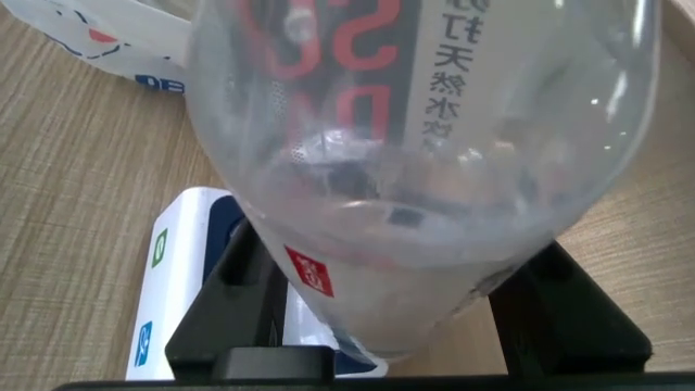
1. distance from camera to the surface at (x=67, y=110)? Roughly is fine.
21 centimeters
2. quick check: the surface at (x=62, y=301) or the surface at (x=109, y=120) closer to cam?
the surface at (x=62, y=301)
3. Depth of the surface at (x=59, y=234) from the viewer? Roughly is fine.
18 centimeters
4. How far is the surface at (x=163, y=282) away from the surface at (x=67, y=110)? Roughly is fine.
14 centimeters
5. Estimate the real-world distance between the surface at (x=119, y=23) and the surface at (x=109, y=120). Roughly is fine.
6 centimeters
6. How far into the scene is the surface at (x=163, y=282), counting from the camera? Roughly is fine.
16 centimeters
